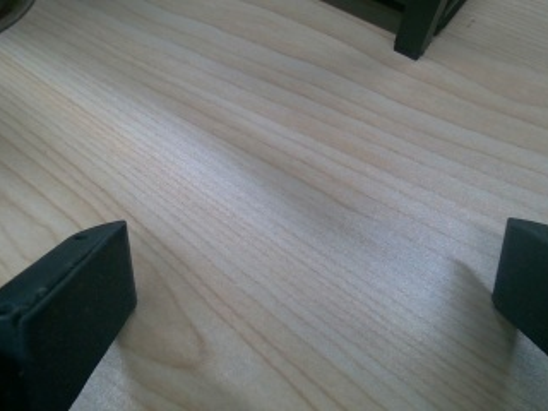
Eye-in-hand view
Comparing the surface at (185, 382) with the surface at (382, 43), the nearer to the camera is the surface at (185, 382).
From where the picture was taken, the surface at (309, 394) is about 86 mm away.
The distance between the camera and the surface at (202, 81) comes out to 131 mm.
